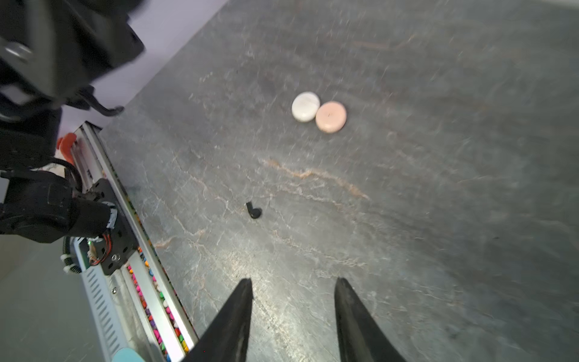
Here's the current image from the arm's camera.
**Question:** Which would the camera see as farther away: point (417, 59) or point (212, 96)?
**Answer:** point (212, 96)

**Question:** what depth is the pink round case at (331, 116) at
A rough figure will do.
**Answer:** around 33 cm

**Question:** From where the camera sits, does point (307, 46) lie nearer than point (346, 93)?
**Answer:** no

**Question:** What is the depth value of the white round case at (305, 106)? A rough figure will do.
**Answer:** around 35 cm

